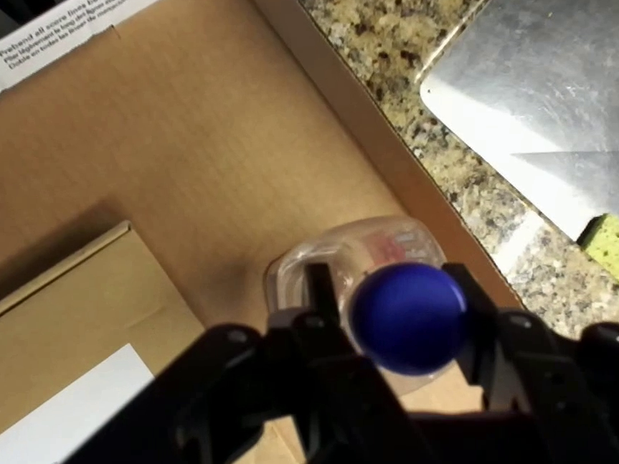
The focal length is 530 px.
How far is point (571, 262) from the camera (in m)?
0.352
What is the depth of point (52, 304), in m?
0.265
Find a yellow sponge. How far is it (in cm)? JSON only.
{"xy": [617, 249], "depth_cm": 52.1}
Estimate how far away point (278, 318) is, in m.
0.137
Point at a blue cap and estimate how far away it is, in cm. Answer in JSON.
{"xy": [407, 321], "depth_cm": 14.5}
